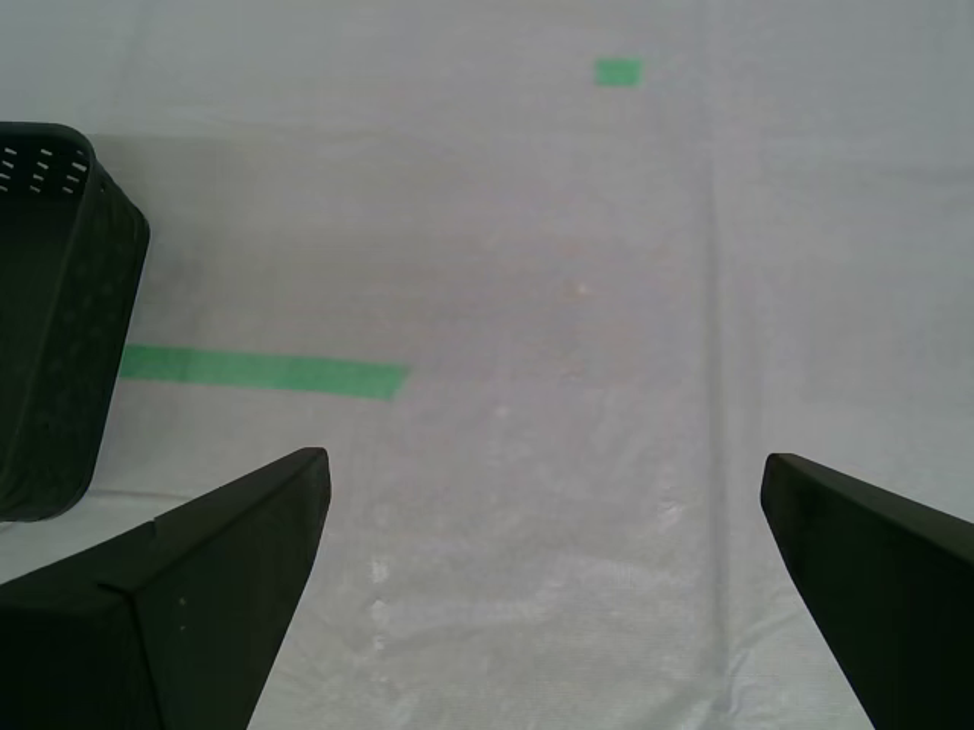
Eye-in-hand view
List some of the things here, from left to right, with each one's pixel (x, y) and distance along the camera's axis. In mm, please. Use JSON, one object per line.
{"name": "dark green plastic basket", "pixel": [73, 245], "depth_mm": 269}
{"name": "green tape strip", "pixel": [183, 365], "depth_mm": 313}

